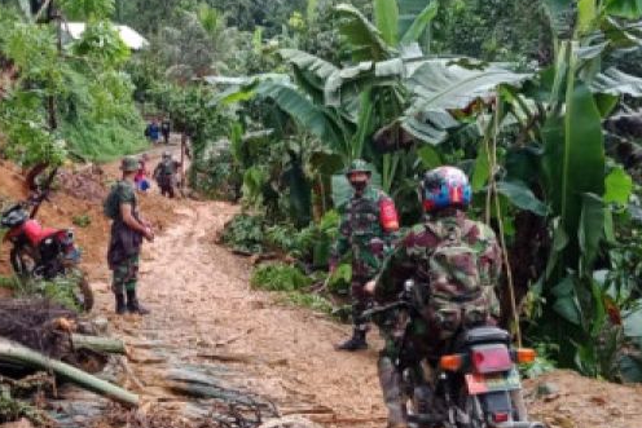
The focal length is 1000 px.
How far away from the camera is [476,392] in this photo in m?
5.20

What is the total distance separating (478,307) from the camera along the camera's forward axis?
5585mm

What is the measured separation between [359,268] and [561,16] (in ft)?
9.54

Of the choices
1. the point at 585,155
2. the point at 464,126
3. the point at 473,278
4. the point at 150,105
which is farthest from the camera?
the point at 150,105

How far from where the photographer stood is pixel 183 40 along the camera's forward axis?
36224 millimetres

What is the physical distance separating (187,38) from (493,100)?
28612 millimetres

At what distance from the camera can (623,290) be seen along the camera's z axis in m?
9.55

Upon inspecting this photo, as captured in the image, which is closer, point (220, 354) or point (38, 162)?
point (220, 354)

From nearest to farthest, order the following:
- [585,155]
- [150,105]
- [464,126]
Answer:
[585,155], [464,126], [150,105]

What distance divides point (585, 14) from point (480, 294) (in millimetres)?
3508

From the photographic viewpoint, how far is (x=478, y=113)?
9495mm

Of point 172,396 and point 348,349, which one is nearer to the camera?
point 172,396

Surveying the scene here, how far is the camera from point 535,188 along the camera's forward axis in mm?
8976

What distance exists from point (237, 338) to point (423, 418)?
12.2 ft

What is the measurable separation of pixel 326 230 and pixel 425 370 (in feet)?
24.2

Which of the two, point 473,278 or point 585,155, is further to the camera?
point 585,155

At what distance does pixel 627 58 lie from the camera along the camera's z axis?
31.3 feet

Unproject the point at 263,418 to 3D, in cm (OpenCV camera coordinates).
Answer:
(-34, 119, 587)

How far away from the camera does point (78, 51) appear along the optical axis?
10.6m

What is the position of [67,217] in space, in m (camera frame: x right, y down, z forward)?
(-4.03, 0.06, 15.56)

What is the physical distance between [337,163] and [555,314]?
4565mm

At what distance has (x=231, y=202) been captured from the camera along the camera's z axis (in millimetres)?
26701

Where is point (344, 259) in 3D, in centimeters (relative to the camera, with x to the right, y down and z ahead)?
(24, 50, 1118)
